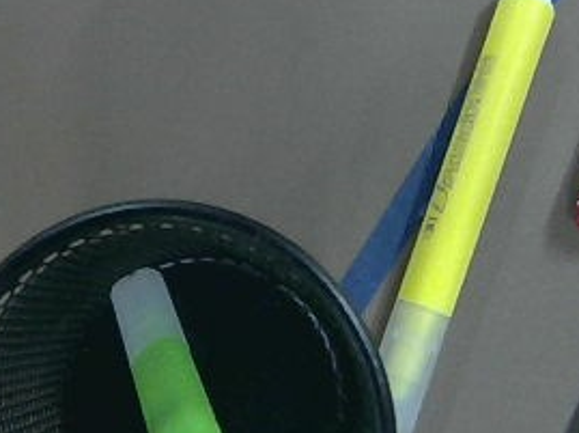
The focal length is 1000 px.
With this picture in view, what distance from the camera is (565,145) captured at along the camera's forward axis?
0.292 m

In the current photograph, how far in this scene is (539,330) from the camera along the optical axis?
0.941 ft

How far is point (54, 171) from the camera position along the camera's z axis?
291 mm

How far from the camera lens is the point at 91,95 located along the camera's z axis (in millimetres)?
293

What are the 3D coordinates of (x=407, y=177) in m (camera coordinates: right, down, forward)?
(0.034, -0.011, 0.291)

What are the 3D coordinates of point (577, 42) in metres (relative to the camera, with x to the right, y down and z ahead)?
(0.084, -0.051, 0.295)

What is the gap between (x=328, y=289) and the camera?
200 millimetres

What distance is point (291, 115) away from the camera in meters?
0.293

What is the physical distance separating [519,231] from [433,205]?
0.027 meters

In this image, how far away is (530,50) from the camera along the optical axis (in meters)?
0.284

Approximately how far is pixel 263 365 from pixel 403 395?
0.038m

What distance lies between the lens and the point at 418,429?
284mm

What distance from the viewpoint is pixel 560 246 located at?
0.289 metres

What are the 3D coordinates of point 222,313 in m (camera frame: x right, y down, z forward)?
(-0.019, 0.027, 0.281)

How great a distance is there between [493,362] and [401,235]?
0.140 ft

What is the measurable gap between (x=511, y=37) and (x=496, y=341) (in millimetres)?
85

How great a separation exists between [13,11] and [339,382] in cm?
14.5

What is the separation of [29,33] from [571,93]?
161 millimetres
